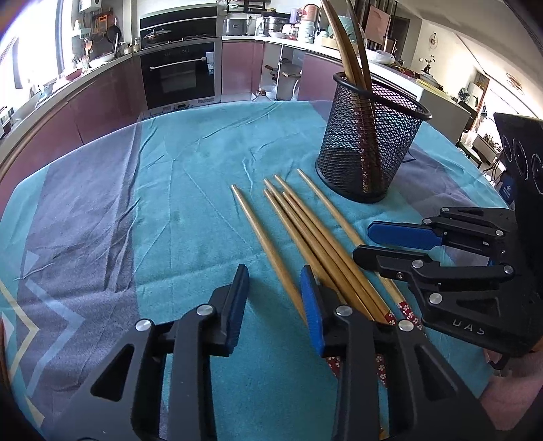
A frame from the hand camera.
How far into the scene is the spot at (299, 318), counting from the camera? Reply in plain English. Answer: 11.4 centimetres, roughly.
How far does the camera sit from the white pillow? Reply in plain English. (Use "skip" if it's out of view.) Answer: skip
